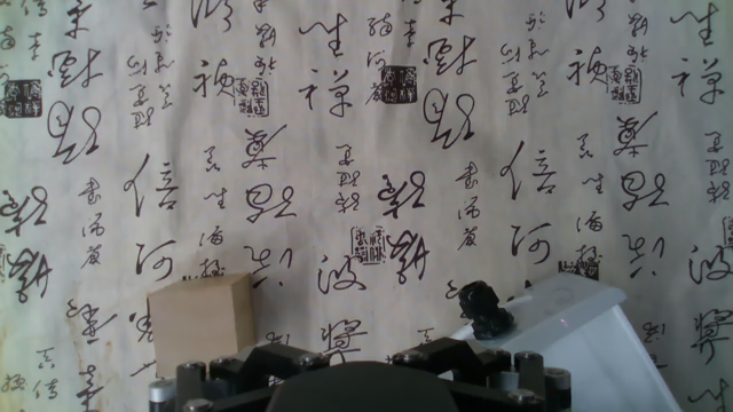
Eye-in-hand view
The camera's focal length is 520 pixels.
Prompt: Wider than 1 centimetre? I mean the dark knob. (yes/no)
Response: yes

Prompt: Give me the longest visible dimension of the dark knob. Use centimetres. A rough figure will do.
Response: 4

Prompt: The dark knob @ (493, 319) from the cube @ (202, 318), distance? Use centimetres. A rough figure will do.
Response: 20

